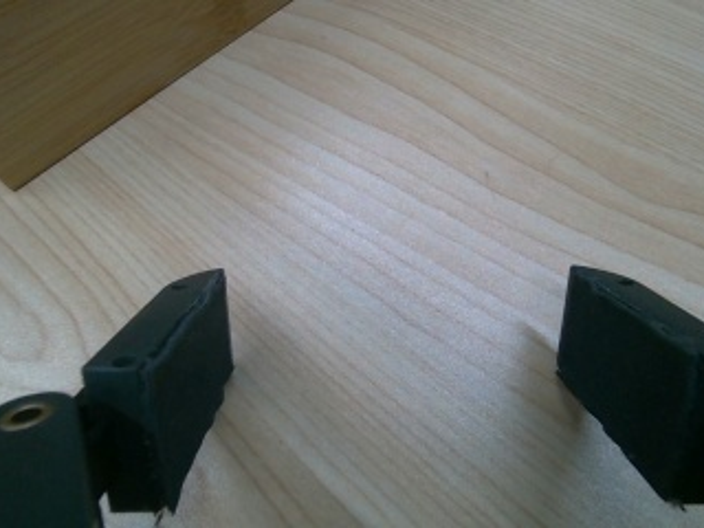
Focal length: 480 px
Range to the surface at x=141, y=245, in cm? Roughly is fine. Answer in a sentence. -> The surface at x=141, y=245 sits about 12 centimeters away.
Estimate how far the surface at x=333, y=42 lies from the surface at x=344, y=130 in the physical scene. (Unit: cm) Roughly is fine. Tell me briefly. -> About 4 centimeters, straight-line.
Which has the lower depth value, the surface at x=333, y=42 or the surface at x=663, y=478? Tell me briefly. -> The surface at x=663, y=478.
